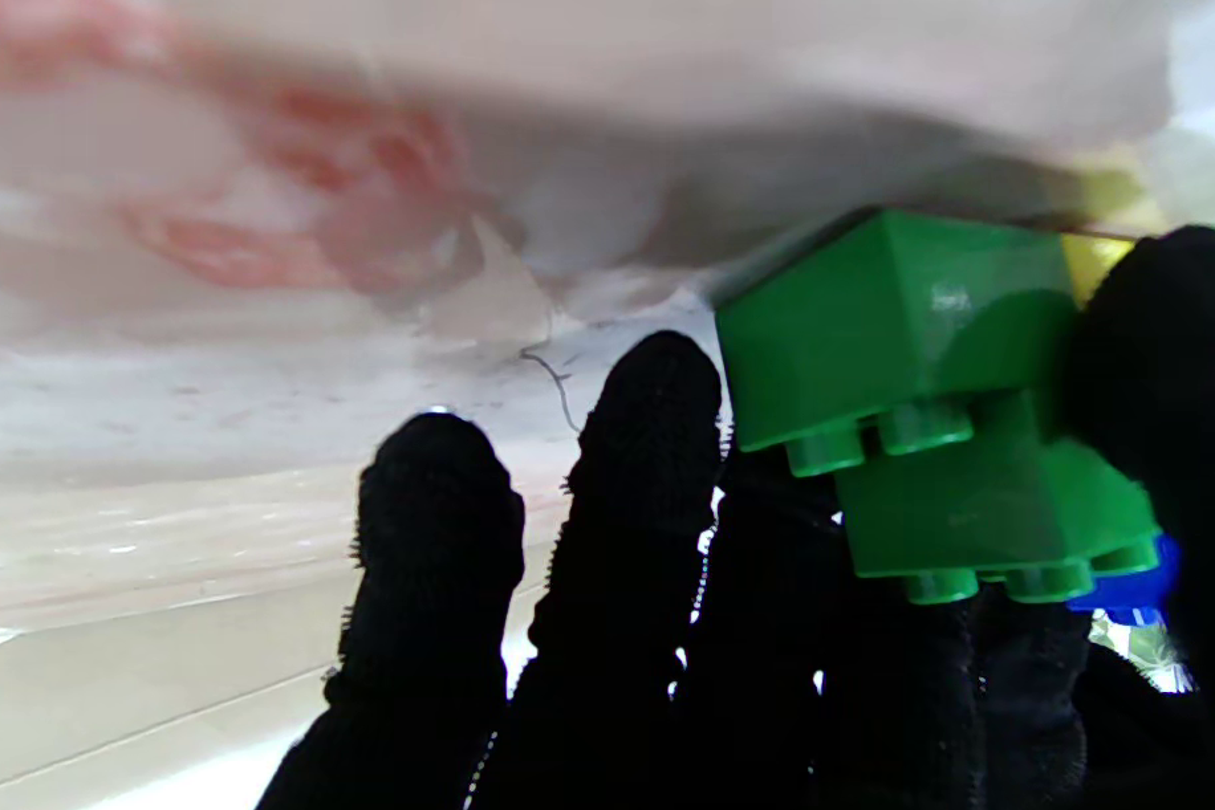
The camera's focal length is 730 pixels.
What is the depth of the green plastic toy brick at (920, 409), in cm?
8.0
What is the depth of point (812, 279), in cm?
7.9
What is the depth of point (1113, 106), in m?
0.065
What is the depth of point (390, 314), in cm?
7.8
